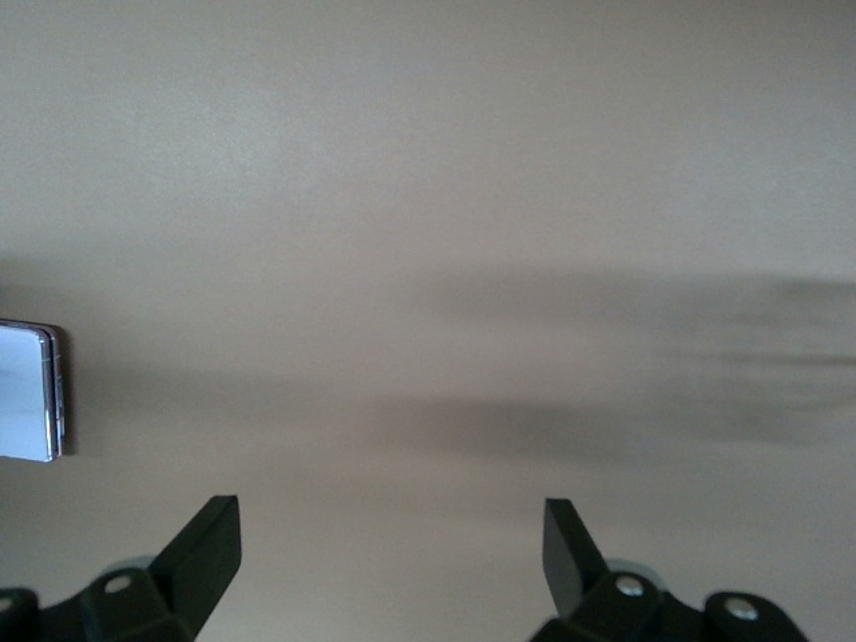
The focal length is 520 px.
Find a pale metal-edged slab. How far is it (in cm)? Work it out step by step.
Pixel: (26, 391)
Edges: (32, 324), (32, 460)
Size in the image = 460 − 324 = 136 px
True size ≈ 8.6 cm
Depth = focal length × true size / size in the image = 520 × 8.6 / 136 = 32.9 cm
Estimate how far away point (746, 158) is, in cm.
28.4
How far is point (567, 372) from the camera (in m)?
0.313
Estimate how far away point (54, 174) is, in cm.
29.9
